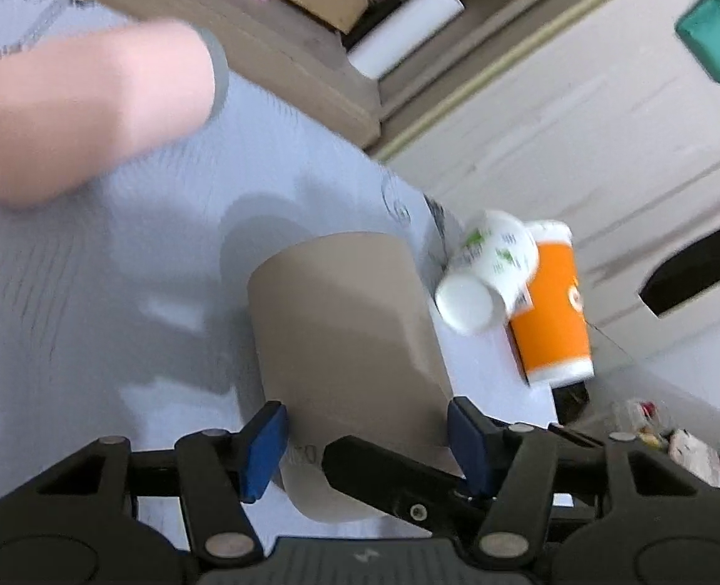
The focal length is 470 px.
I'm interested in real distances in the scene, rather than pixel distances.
<question>The spot at (x=371, y=26) and the spot at (x=568, y=338): distance? Tell me briefly.</question>
<answer>Around 51.5 cm, point to point.</answer>
<question>How far is the spot at (x=486, y=78) to the spot at (x=131, y=421)? Tell me briefly.</question>
<answer>I'd say 53.5 cm.</answer>
<question>Please report the distance between the lens and the spot at (x=229, y=542). Tell me briefly.</question>
<answer>Looks like 6.0 cm.</answer>
<question>Find the distance between the spot at (x=486, y=78) and the camera. Tell me briefly.</question>
<answer>51.7 cm, roughly.</answer>
<question>Is the camera more than 24 cm away from the spot at (x=131, y=421)?</question>
<answer>No.</answer>
